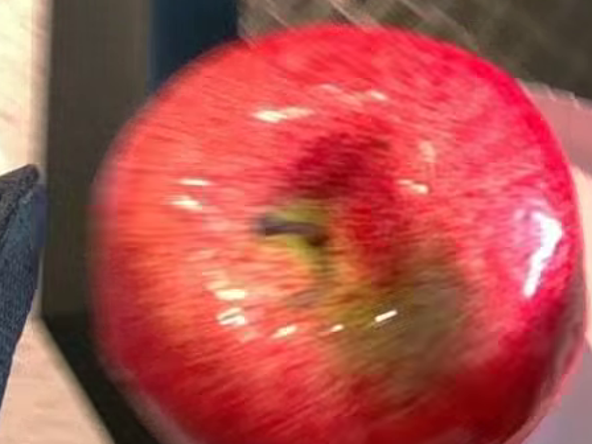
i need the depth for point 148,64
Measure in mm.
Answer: 175 mm.
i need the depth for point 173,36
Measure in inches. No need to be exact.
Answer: 7 in.
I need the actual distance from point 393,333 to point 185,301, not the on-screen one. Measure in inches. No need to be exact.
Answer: 1 in.
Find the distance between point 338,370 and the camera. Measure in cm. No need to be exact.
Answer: 11 cm.
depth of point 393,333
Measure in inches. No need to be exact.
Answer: 4 in.
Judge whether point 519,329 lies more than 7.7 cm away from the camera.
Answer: Yep.
